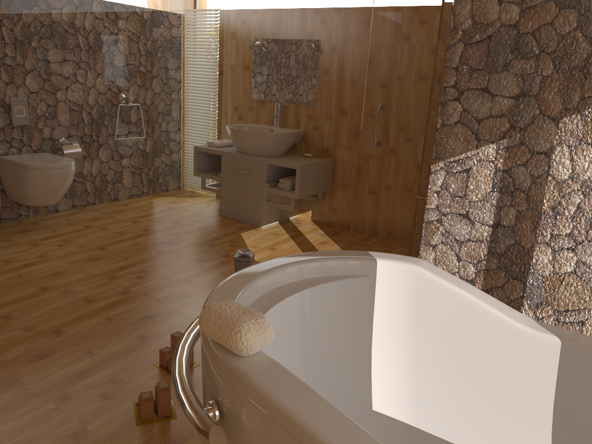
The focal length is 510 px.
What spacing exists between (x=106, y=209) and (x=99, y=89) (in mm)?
1021

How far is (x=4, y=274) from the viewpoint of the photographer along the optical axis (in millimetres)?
2995

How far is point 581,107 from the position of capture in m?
2.12

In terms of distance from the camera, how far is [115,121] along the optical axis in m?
4.54

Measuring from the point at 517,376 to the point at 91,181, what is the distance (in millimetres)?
3935

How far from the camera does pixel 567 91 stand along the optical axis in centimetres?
214

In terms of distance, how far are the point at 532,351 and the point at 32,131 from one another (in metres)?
3.83

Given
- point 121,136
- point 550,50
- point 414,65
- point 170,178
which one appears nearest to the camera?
point 550,50

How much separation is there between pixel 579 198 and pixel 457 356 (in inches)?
43.6

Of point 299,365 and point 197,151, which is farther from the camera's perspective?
point 197,151

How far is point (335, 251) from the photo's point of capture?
1.64m

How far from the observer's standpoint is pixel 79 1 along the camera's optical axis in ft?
13.2

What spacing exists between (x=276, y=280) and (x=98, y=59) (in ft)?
11.7

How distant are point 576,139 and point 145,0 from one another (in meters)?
3.81

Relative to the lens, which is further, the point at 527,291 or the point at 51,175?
the point at 51,175

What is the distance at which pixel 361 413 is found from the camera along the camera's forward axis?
64.4 inches

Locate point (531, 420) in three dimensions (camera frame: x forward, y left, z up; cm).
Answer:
(143, -66, -55)

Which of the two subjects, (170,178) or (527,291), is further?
(170,178)

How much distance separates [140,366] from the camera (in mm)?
2171

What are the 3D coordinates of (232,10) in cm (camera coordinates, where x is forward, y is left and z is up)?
(459, 57, 189)

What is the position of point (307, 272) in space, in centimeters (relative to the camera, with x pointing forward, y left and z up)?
(154, -4, -15)

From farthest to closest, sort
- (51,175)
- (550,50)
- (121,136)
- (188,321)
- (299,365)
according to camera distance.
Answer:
1. (121,136)
2. (51,175)
3. (188,321)
4. (550,50)
5. (299,365)

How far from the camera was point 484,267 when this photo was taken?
8.14 feet
